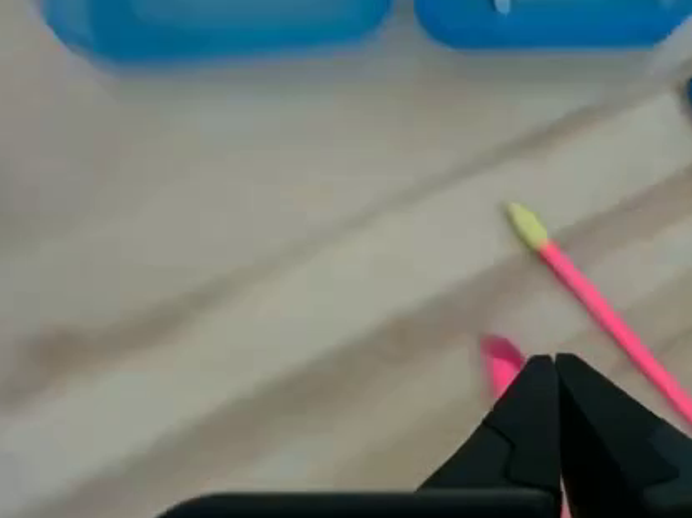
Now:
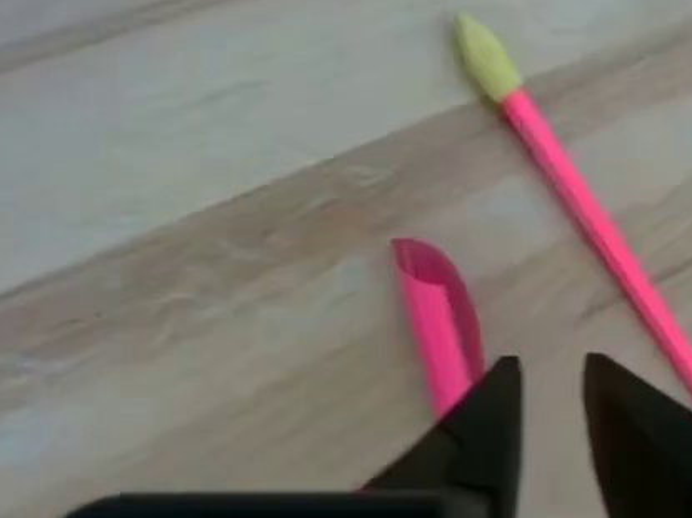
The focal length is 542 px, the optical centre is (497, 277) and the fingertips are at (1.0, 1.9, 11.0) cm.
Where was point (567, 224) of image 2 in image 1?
[589, 318]
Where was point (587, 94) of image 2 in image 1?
[594, 236]
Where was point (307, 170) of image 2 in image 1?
[425, 298]
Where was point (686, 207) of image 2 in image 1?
[670, 300]
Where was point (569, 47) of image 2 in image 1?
[578, 210]
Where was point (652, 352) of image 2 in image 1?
[660, 399]
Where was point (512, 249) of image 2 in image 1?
[554, 336]
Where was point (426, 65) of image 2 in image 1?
[492, 233]
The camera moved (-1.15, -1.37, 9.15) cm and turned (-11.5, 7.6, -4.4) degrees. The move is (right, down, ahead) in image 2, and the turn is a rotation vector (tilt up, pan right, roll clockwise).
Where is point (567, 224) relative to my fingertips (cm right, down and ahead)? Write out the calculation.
In image 1: (589, 318)
Lens distortion: small
Without the rotation = (589, 318) rotated by (11.5, -7.6, 4.4) degrees = (517, 213)
Shift in x = 517 - 567 = -50 px
Pixels from centre = 517 - 497 = 20 px
Depth = (focal length * move right - pixels from centre * move ahead) / shift = (542 * (-1.15) - 20 * 9.15) / (-50) = (-623.3 - 183) / (-50) = -806.3 / (-50) = 16.1 cm
Right of the camera = (x - centre x) * depth / focal length = (567 - 497) * 16.1 / 542 = 2.1 cm
Down from the camera = (y - centre y) * depth / focal length = (224 - 277) * 16.1 / 542 = -1.6 cm
From the fingertips = (right, down, depth) - fingertips = (2.1, -1.6, 16.1) - (1.0, 1.9, 11.0) = (1.1, -3.5, 5.1) cm
Between the fingers? no
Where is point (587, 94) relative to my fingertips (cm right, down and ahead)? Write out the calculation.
In image 1: (594, 236)
Lens distortion: small
Without the rotation = (594, 236) rotated by (11.5, -7.6, 4.4) degrees = (530, 130)
Shift in x = 530 - 587 = -57 px
Pixels from centre = 530 - 497 = 33 px
Depth = (focal length * move right - pixels from centre * move ahead) / shift = (542 * (-1.15) - 33 * 9.15) / (-57) = (-623.3 - 301.95) / (-57) = -925.25 / (-57) = 16.2 cm
Right of the camera = (x - centre x) * depth / focal length = (587 - 497) * 16.2 / 542 = 2.7 cm
Down from the camera = (y - centre y) * depth / focal length = (94 - 277) * 16.2 / 542 = -5.5 cm
From the fingertips = (right, down, depth) - fingertips = (2.7, -5.5, 16.2) - (1.0, 1.9, 11.0) = (1.7, -7.4, 5.2) cm
Between the fingers? no
